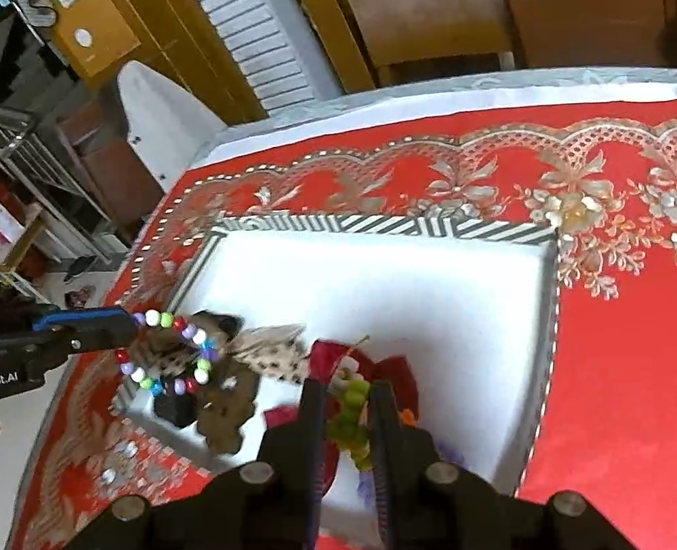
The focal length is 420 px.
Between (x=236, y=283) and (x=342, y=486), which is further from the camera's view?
(x=236, y=283)

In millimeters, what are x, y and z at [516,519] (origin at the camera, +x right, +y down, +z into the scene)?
(33, 46, 62)

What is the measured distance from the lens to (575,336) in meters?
0.24

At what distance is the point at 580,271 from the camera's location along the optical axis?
270 mm

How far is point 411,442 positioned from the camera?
0.09 m

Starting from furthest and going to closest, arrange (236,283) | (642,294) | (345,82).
(345,82)
(236,283)
(642,294)

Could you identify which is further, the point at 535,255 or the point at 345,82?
the point at 345,82

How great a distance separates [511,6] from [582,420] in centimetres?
75.9

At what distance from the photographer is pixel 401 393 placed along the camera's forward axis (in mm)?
250

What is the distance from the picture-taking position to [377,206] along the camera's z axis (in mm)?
398

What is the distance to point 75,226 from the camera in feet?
6.91

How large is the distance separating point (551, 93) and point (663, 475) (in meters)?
0.41

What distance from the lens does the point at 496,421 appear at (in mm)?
233

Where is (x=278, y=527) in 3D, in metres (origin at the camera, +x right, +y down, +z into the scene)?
(-0.011, 0.045, 0.063)

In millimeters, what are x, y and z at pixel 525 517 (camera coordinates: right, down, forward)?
(35, 45, 62)

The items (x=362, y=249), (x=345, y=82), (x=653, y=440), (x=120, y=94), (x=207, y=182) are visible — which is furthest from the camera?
(x=345, y=82)

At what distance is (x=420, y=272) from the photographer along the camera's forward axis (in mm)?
326

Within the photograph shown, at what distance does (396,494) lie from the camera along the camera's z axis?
70mm

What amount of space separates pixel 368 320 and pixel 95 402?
32.3cm

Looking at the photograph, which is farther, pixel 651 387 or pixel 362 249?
pixel 362 249

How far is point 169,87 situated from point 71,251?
2.18 meters

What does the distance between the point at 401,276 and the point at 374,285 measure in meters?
0.02

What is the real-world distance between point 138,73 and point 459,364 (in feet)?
3.12
